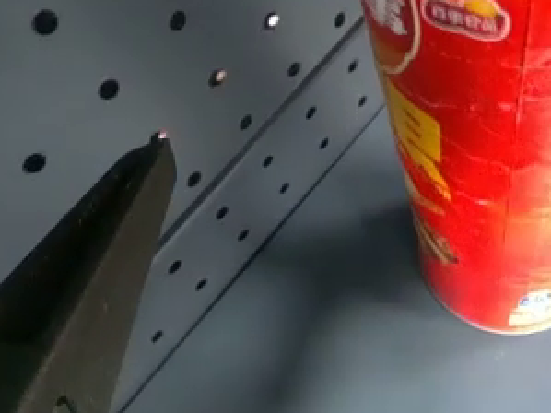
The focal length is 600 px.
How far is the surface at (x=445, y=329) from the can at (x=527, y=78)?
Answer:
15.0 centimetres.
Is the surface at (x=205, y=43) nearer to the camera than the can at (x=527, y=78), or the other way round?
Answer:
The can at (x=527, y=78).
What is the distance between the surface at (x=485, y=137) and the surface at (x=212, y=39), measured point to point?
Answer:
9.1 centimetres.
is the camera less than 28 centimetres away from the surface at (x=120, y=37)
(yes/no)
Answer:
Yes.
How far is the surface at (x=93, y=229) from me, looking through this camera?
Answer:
10.3 centimetres.
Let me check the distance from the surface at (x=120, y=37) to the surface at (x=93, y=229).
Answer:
6.3 centimetres.
